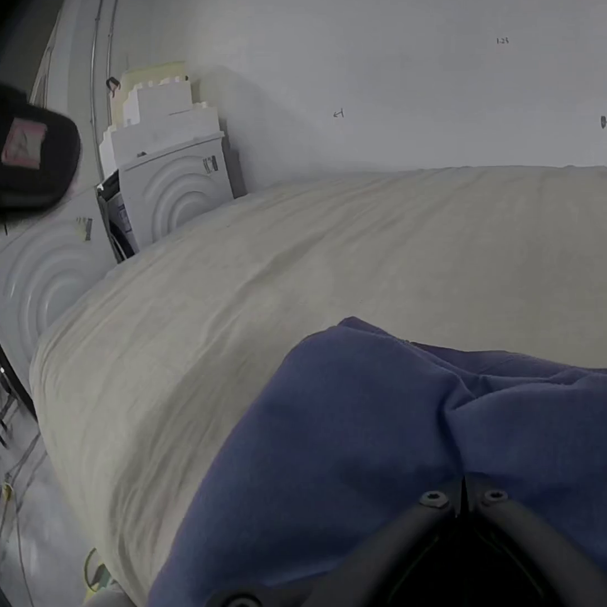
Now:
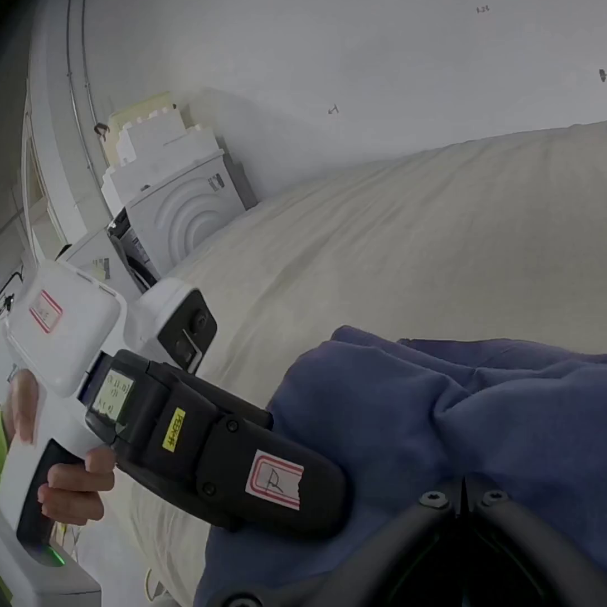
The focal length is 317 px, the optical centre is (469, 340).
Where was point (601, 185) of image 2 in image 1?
[593, 224]
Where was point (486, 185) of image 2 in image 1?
[483, 209]
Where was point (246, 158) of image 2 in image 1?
[244, 146]
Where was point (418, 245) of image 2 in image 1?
[415, 255]
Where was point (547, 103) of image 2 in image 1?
[545, 141]
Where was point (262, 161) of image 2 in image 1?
[259, 153]
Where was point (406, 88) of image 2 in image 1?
[412, 105]
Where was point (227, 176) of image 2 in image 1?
[222, 161]
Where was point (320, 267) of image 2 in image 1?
[312, 262]
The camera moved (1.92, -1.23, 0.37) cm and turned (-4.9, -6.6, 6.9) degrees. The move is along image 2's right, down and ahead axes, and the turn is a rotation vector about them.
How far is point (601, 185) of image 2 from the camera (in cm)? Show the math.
Same point in image 1: (593, 224)
Lens distortion: too large to triangulate
Estimated depth: about 32.7 cm
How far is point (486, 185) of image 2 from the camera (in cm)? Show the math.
Same point in image 1: (483, 209)
Lens distortion: too large to triangulate
Estimated depth: about 39.7 cm
